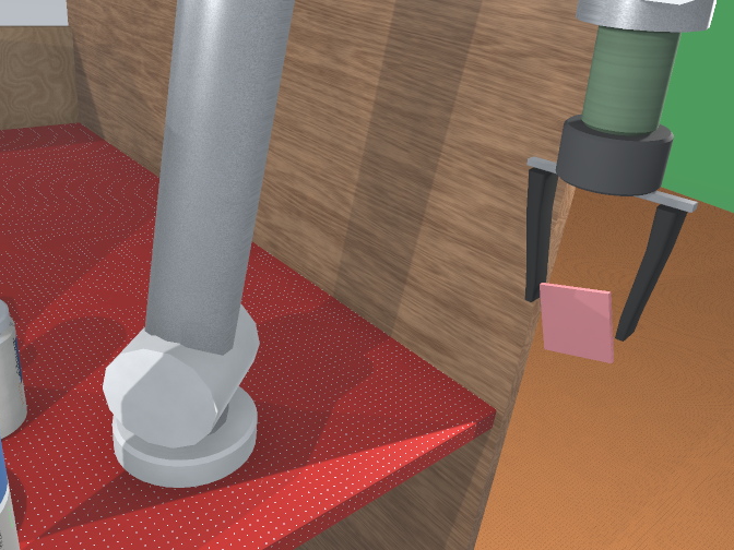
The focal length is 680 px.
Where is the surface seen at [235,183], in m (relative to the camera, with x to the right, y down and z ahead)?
(-0.103, -0.072, 0.530)

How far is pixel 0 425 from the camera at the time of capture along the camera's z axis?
2.155 feet

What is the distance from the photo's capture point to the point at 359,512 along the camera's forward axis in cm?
108.4

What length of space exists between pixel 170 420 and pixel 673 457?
6.013 ft

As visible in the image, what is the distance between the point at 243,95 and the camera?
1.620ft

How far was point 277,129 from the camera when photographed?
3.284 feet

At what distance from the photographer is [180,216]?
0.538 meters

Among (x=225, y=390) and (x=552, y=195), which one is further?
(x=225, y=390)

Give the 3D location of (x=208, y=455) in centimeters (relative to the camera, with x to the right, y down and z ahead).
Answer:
(-15.0, 17.1, 63.8)

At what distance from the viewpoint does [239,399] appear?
0.714 m

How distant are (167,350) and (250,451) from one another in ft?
0.531

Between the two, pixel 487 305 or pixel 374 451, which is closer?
pixel 374 451

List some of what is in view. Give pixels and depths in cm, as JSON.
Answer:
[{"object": "tile", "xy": [577, 321], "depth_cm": 55.6}]

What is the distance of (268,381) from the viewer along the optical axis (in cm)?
80.4

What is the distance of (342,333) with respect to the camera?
916mm

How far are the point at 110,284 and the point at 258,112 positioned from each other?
0.543 meters

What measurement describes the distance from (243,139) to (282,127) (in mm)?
493

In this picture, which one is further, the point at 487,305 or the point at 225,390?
the point at 487,305
